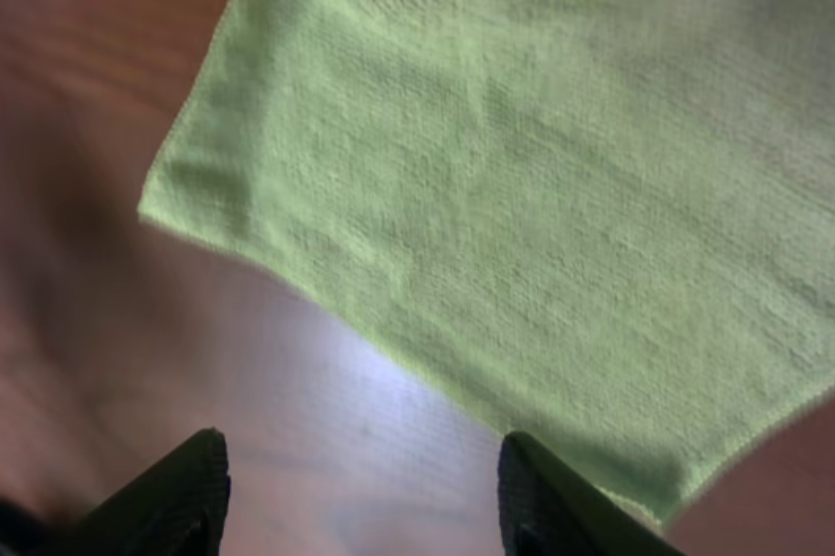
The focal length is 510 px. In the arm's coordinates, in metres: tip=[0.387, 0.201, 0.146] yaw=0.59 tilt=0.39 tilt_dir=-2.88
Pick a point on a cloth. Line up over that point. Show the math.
Cloth: pixel (544, 180)
Where the gripper would land: (485, 263)
Error right in the image ~ 0.021 m
Error up in the image ~ 0.039 m
Image right, in the arm's axes = (cos(yaw), sin(yaw)) = (cos(0.59), sin(0.59)) = (0.831, 0.556)
Image up, in the arm's axes = (-sin(yaw), cos(yaw)) = (-0.556, 0.831)
Move = error right * image right + error up * image up = 0.021 * (0.831, 0.556) + 0.039 * (-0.556, 0.831) = (-0.004, 0.044) m
Goal = tip + move = (0.387, 0.201) + (-0.004, 0.044) = (0.383, 0.245) m
Distance to move = sqrt((-0.004)**2 + 0.044**2) = 0.044 m
Lined up to begin with (within 0.02 m)? 0.044 >= 0.02, so no
